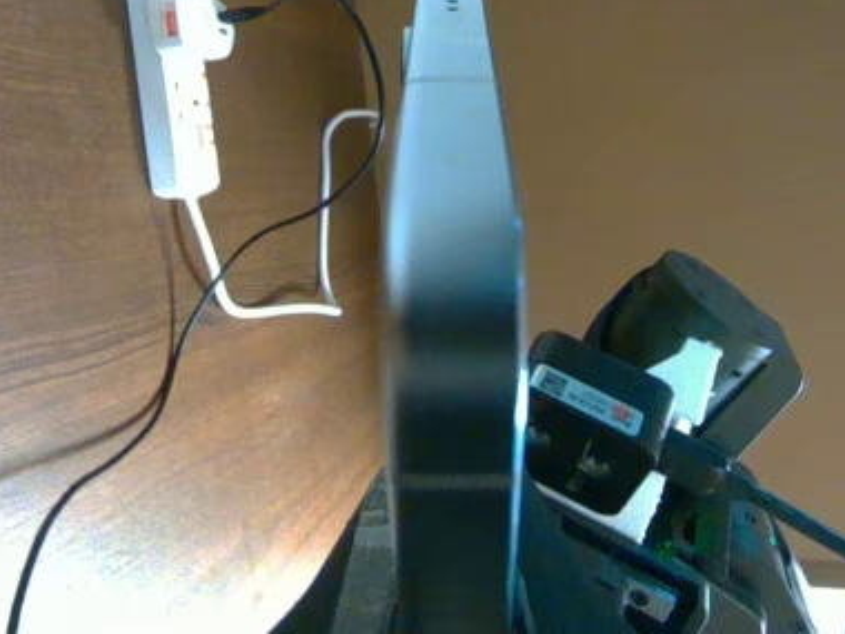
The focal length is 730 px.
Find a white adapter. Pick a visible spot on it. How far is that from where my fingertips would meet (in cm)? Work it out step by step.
Where the fingertips would meet: at (452, 490), depth ≈ 9.5 cm
White adapter: at (183, 36), depth ≈ 51.0 cm
Ahead = object depth − fingertip depth = 51.0 − 9.5 = 41.5 cm
Right of the fingertips ≈ -19.5 cm
Down from the fingertips ≈ -17.3 cm
Straight-line distance = √(ahead² + right² + down²) = √(41.5² + (-19.5)² + (-17.3)²) = 49.0 cm
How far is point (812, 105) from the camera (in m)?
0.831
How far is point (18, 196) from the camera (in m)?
0.420
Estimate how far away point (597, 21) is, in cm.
89.5
